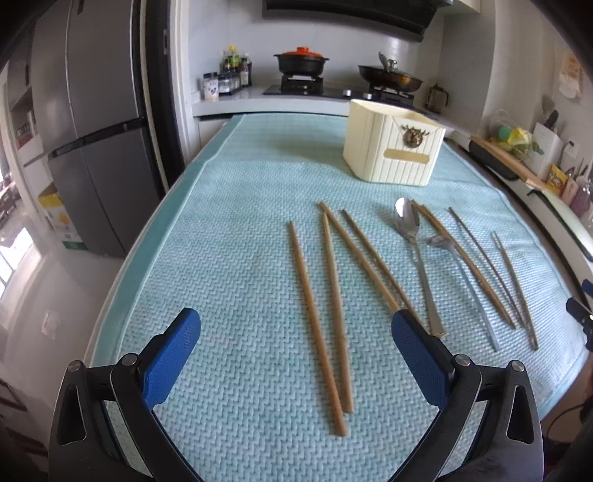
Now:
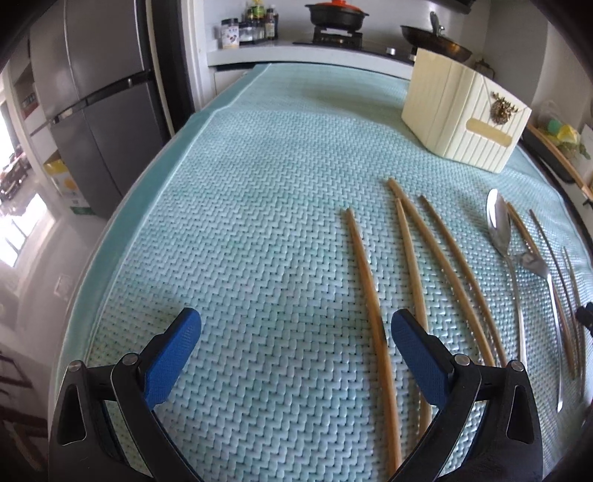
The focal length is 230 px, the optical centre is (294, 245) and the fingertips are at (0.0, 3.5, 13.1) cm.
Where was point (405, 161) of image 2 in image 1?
[337, 188]
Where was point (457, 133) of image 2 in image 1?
[377, 162]
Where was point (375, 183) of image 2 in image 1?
[311, 205]
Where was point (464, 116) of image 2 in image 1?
[381, 148]
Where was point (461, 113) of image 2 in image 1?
[378, 146]
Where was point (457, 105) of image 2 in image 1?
[374, 142]
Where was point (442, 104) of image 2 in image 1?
[364, 143]
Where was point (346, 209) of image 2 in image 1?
[289, 222]
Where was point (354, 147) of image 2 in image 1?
[301, 183]
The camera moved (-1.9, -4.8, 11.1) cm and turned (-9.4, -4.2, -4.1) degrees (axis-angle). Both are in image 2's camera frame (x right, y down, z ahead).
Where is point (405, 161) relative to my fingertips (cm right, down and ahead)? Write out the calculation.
Same point in image 1: (337, 188)
Lens distortion: too large to triangulate
Depth by eye ≈ 21.5 cm
Right of the camera ≈ 11.9 cm
Down from the camera ≈ -9.1 cm
Offset = (right, down, depth) - fingertips = (11.9, -9.1, 21.5) - (0.0, 3.5, 13.1) = (11.9, -12.6, 8.4) cm
Would closing now pinch that exact spot? no
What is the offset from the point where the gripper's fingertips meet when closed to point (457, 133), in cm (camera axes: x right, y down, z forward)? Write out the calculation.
Same point in image 1: (377, 162)
Lens distortion: too large to triangulate
Depth by eye ≈ 19.5 cm
Right of the camera ≈ 19.1 cm
Down from the camera ≈ -13.2 cm
Offset = (right, down, depth) - fingertips = (19.1, -13.2, 19.5) - (0.0, 3.5, 13.1) = (19.1, -16.7, 6.4) cm
Would closing now pinch that exact spot? no
